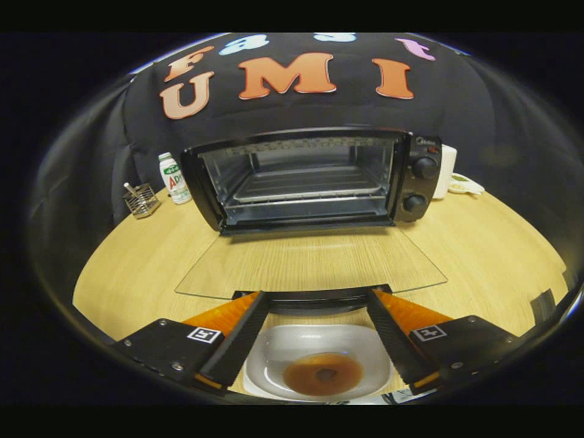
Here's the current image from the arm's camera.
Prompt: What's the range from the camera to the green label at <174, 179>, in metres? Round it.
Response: 0.52

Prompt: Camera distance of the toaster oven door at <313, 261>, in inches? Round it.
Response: 11

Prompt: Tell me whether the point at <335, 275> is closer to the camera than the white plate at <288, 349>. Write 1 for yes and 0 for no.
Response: 0

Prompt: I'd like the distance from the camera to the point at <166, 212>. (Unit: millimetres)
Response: 541

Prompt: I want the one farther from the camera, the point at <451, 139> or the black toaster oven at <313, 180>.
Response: point at <451, 139>

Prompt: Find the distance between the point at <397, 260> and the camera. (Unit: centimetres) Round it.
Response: 26

